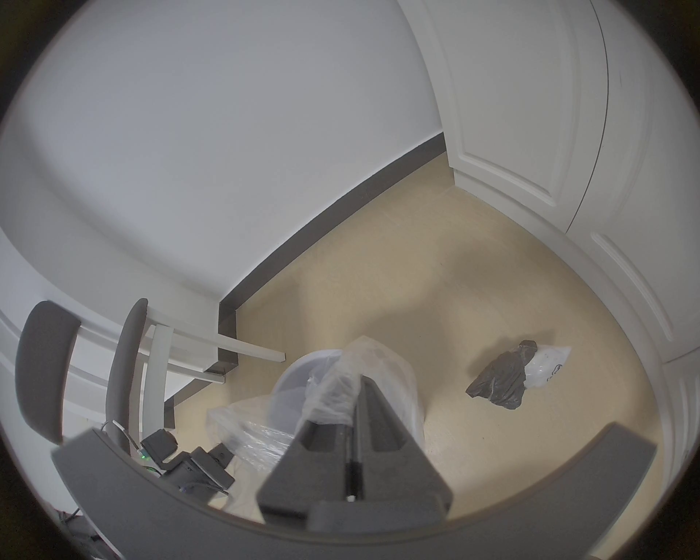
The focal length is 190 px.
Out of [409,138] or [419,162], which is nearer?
[409,138]

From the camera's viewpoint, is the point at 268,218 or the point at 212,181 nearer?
the point at 212,181

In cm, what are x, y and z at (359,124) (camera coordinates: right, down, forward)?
(3.1, -51.1, 50.6)

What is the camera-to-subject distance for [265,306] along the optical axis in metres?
0.735

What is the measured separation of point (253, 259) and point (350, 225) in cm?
40.9

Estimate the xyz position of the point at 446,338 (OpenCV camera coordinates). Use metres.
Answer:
(0.219, 0.131, 0.390)

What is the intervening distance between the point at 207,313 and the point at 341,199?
718 mm

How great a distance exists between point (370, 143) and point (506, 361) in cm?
72.0

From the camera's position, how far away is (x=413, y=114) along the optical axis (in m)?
0.526

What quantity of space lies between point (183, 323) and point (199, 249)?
37.9 centimetres

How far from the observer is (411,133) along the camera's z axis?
1.904 feet

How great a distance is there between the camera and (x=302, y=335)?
1.903 ft

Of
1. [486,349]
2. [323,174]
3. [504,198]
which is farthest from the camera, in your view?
[323,174]

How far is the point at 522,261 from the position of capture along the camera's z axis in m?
0.370

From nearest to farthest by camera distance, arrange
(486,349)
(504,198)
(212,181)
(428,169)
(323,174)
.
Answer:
1. (486,349)
2. (504,198)
3. (212,181)
4. (323,174)
5. (428,169)

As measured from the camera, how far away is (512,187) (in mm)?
340

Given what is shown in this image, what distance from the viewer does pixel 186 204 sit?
17.82 inches

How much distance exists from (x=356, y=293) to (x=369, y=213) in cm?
33.2

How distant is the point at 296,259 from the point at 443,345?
632 mm

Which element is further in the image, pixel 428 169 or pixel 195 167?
pixel 428 169

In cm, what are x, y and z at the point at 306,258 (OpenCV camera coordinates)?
(-17.6, -9.0, 74.8)

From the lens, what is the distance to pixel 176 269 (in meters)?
0.568

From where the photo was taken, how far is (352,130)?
0.513 metres
